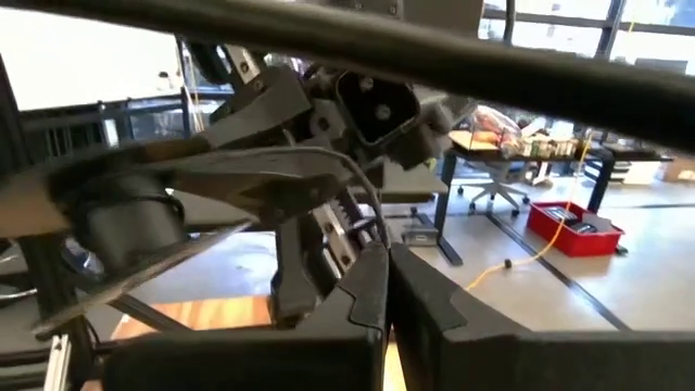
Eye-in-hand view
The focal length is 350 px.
does the camera sit more than 3 meters from the surface at x=49, y=106
Answer:
No.
Which has the larger distance to the camera, the surface at x=613, y=30 or the surface at x=391, y=120?
Answer:
surface at x=613, y=30
Estimate the true distance between the surface at x=591, y=144 and the surface at x=49, y=106. In m, please. Digits only.
Answer:
3.41
Which is nearest the camera out of the surface at x=591, y=144 and the surface at x=302, y=183?
Answer:
surface at x=302, y=183
